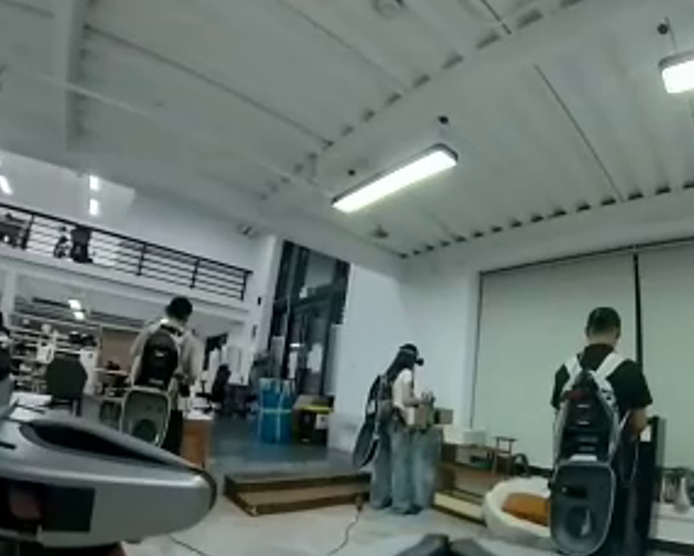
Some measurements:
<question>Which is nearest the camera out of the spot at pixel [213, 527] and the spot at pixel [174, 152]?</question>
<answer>spot at pixel [213, 527]</answer>
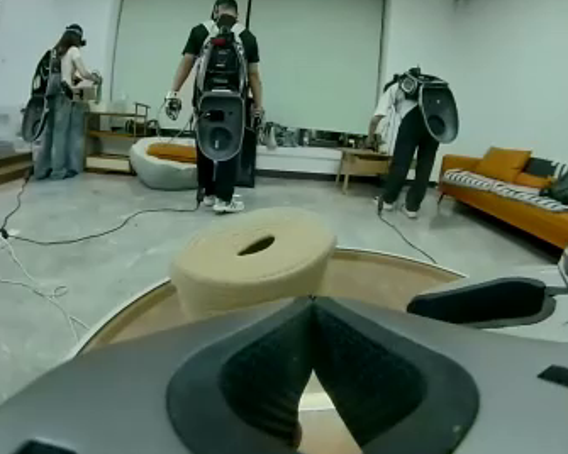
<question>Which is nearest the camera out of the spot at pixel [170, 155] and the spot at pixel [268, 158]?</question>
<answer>spot at pixel [170, 155]</answer>
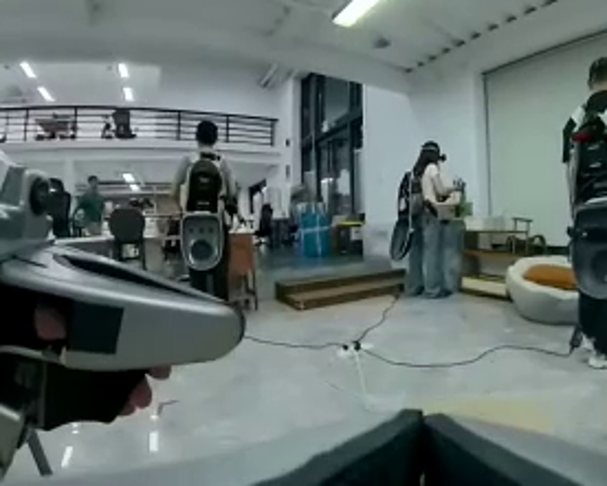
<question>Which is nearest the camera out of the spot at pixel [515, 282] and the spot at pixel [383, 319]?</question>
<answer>spot at pixel [515, 282]</answer>
